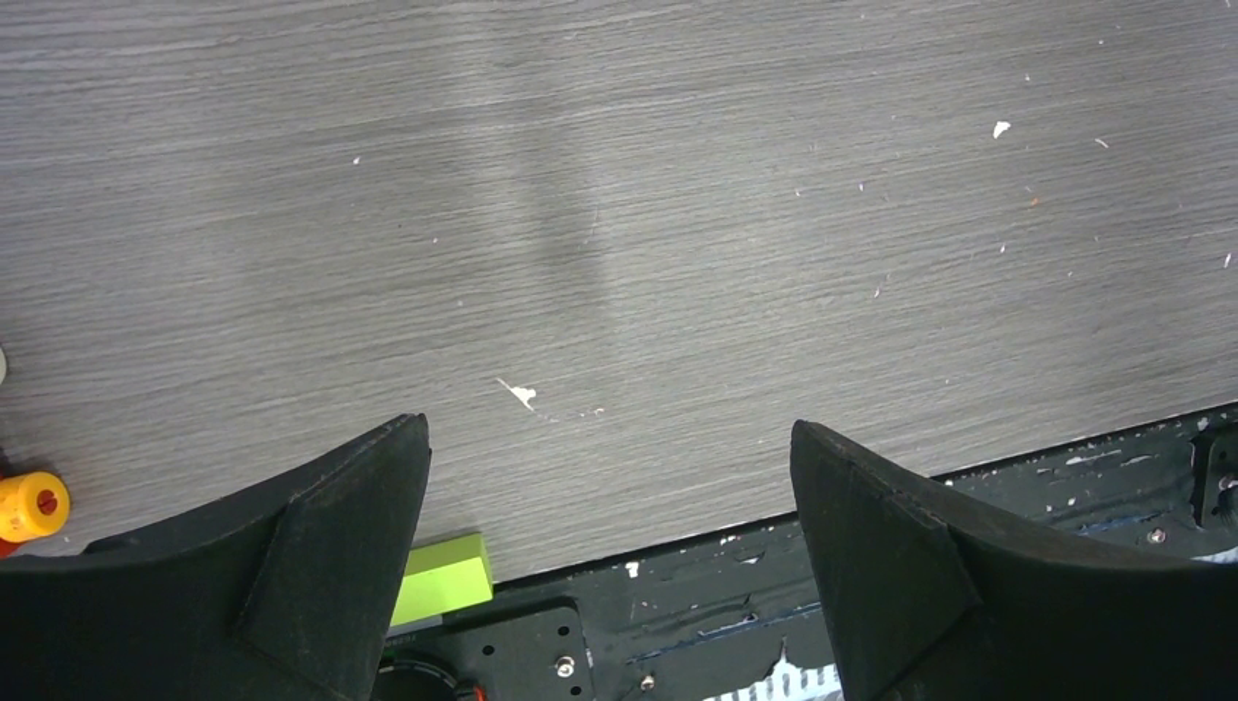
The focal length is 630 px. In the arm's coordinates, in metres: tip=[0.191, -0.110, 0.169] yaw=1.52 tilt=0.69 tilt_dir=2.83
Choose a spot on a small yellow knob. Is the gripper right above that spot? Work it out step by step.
Small yellow knob: at (32, 492)
Where the gripper would land: (541, 324)
Error right in the picture ≈ -0.211 m
Error up in the picture ≈ -0.061 m
Picture right, in the arm's axes = (cos(yaw), sin(yaw)) = (cos(1.52), sin(1.52)) = (0.051, 0.999)
Picture up, in the arm's axes = (-sin(yaw), cos(yaw)) = (-0.999, 0.051)
Move = error right × picture right + error up × picture up = -0.211 × (0.051, 0.999) + (-0.061) × (-0.999, 0.051) = (0.050, -0.214) m
Goal = tip + move = (0.191, -0.110) + (0.050, -0.214) = (0.241, -0.324) m
Distance to move = √(0.050² + (-0.214)²) = 0.220 m
Lined up (within 0.02 m)? 0.220 ≥ 0.02, so no
